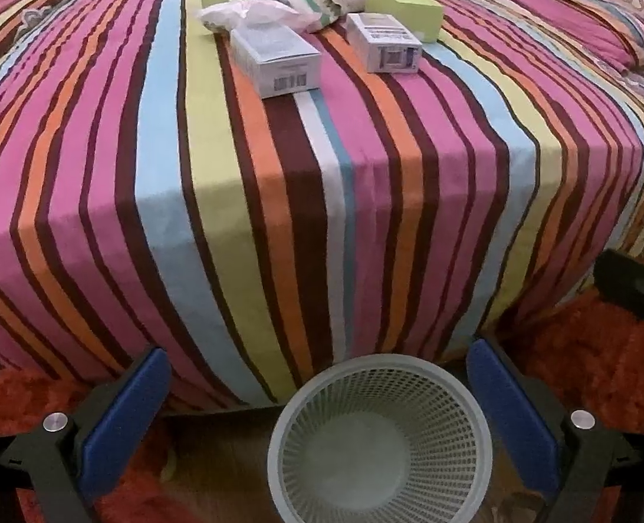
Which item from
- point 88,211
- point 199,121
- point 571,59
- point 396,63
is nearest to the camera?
point 88,211

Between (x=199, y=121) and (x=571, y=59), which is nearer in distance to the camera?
(x=199, y=121)

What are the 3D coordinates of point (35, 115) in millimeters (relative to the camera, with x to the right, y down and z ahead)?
(-264, -131, 236)

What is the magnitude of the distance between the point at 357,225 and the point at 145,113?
0.581ft

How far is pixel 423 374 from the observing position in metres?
0.402

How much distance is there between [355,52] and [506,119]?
0.477ft

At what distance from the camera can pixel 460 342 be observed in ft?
1.459

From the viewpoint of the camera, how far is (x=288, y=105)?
0.778 ft

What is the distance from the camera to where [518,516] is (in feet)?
1.479

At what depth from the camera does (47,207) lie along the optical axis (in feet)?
0.620

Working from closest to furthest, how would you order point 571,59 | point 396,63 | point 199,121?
1. point 199,121
2. point 396,63
3. point 571,59

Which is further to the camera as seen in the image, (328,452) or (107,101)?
(328,452)

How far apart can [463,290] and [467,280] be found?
14mm

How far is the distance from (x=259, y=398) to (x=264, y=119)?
311mm

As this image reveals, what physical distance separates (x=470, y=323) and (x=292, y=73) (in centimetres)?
33.2

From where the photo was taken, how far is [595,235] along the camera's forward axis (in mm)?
355

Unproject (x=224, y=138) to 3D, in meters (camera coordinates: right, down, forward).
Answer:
(-0.063, -0.080, 0.220)

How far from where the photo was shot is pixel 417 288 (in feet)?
1.016

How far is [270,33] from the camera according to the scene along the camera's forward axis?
24.3 centimetres

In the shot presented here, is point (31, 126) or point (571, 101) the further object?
point (571, 101)

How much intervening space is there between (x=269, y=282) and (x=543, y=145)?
250mm

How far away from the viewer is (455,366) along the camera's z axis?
2.006 feet

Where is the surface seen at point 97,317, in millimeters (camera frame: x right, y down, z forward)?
(-171, 45, 236)
